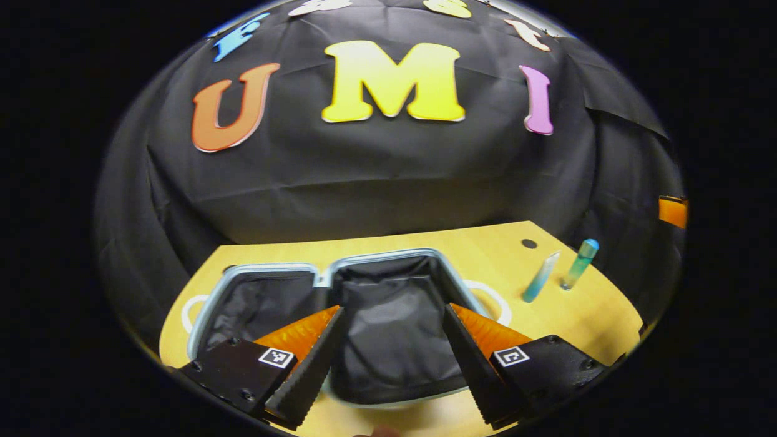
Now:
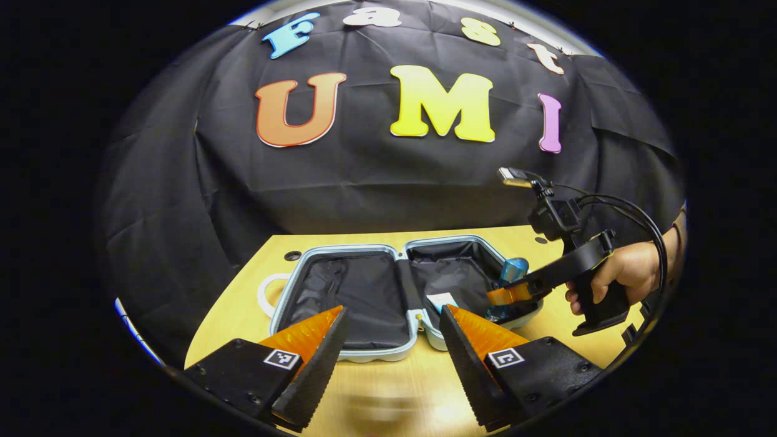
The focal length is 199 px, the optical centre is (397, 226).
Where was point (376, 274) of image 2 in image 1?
[297, 300]
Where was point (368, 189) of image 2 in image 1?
[303, 190]
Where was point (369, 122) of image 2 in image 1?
[300, 111]
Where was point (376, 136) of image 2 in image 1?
[308, 126]
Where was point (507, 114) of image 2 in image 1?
[481, 88]
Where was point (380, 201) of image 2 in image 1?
[319, 205]
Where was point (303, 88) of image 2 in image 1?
[235, 85]
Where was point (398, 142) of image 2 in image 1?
[333, 130]
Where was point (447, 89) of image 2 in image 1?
[396, 61]
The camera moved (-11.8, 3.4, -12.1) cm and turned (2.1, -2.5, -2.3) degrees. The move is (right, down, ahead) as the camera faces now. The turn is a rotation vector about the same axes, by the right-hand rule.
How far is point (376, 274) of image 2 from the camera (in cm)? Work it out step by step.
Same point in image 1: (297, 300)
Lens distortion: too large to triangulate
Estimated depth: about 39.2 cm
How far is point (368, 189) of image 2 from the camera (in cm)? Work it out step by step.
Same point in image 1: (303, 190)
Lens distortion: too large to triangulate
Estimated depth: about 57.1 cm
